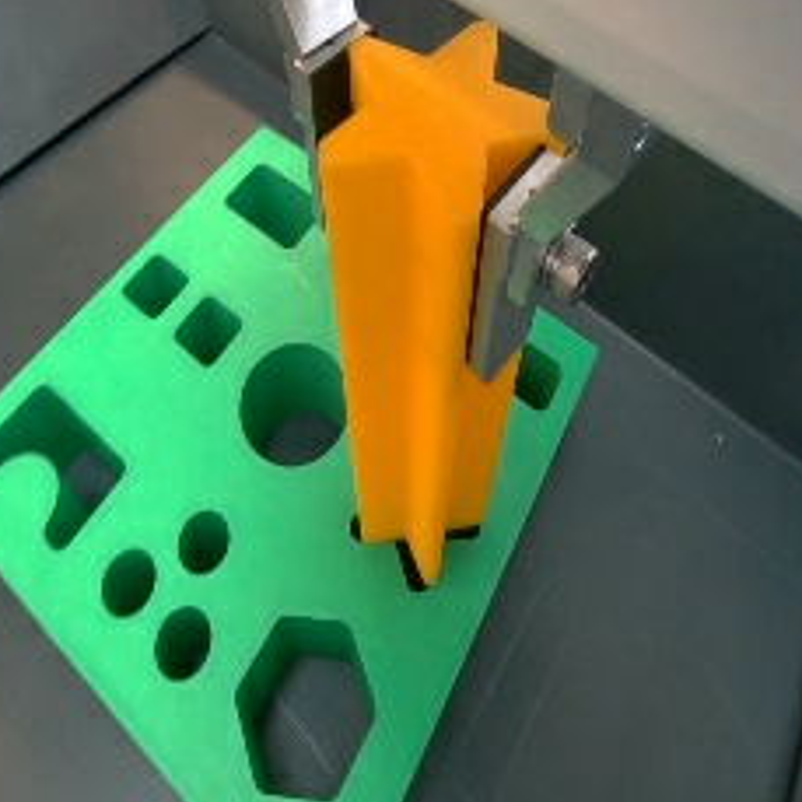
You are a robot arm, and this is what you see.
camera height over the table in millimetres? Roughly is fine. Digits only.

272

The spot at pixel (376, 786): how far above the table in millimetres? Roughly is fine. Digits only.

50

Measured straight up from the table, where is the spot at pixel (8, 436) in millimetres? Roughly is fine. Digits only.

42

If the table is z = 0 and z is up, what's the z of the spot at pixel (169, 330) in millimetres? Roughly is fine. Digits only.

49

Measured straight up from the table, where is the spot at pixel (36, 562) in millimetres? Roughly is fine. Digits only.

49

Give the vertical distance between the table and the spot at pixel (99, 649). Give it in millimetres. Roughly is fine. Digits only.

50

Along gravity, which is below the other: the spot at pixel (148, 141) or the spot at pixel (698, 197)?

spot at pixel (148, 141)

